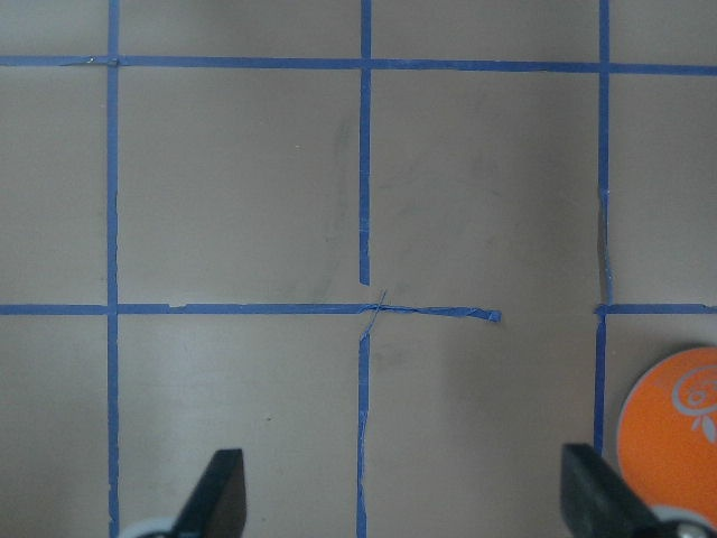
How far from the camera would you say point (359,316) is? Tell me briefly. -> The picture puts point (359,316) at a depth of 51.3 cm.
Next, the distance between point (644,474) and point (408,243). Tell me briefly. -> The 3D distance between point (644,474) and point (408,243) comes to 30.3 cm.
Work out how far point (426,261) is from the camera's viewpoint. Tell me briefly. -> The depth of point (426,261) is 51.3 cm.
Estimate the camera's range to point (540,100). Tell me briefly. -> The depth at point (540,100) is 51.0 cm.
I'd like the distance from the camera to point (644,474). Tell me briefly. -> The distance from the camera to point (644,474) is 47.2 cm.
